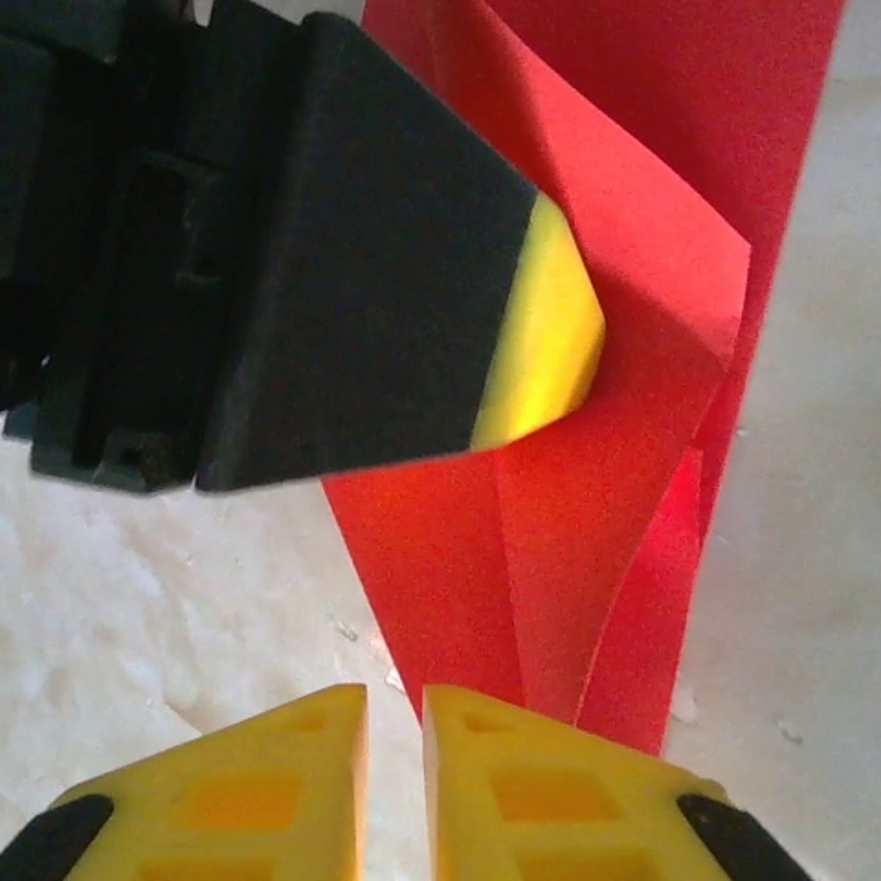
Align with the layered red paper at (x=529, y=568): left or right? I'm going with right.
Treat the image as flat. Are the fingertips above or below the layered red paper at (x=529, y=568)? The fingertips appear below the layered red paper at (x=529, y=568) in the image.
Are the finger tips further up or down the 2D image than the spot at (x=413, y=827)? In the 2D image, the finger tips appear further up.
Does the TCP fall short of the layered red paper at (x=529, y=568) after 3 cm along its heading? yes
